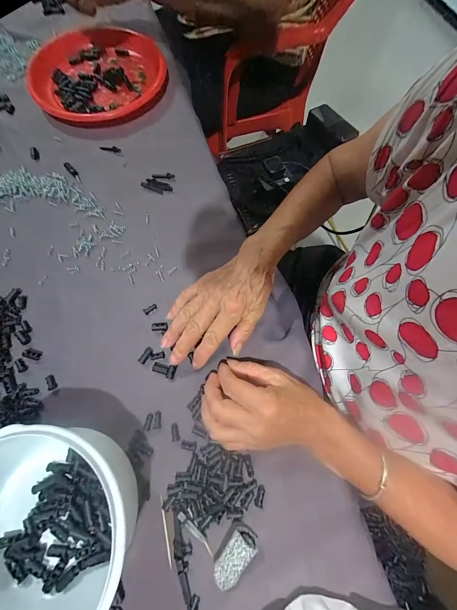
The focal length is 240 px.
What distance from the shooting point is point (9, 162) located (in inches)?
14.72

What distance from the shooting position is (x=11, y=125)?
15.71 inches

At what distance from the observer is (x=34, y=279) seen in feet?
1.045

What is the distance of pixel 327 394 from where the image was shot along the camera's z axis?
1.108 feet

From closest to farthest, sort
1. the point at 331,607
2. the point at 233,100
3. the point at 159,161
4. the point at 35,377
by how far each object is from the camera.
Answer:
the point at 331,607 < the point at 35,377 < the point at 159,161 < the point at 233,100

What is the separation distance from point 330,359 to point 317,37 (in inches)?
24.21

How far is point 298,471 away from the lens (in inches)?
10.18

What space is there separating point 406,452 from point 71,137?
24.00 inches

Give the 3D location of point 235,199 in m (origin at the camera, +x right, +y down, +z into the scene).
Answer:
(0.015, -0.236, 0.544)

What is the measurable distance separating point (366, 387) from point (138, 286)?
0.302 m

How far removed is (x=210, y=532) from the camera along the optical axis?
243 mm

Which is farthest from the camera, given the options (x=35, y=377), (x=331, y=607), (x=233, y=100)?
(x=233, y=100)

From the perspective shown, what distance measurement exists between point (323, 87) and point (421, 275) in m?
0.676

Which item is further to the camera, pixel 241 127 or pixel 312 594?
pixel 241 127

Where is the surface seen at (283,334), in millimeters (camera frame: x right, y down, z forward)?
(68, 37, 300)

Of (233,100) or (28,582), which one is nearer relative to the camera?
(28,582)

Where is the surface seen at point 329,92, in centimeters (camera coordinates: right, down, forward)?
(26.2, -55.2, 63.3)

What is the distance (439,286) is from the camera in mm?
173

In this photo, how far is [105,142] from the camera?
1.266 ft

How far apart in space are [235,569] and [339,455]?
0.464 ft

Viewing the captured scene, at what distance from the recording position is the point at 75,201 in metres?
0.357

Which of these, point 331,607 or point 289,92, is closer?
point 331,607
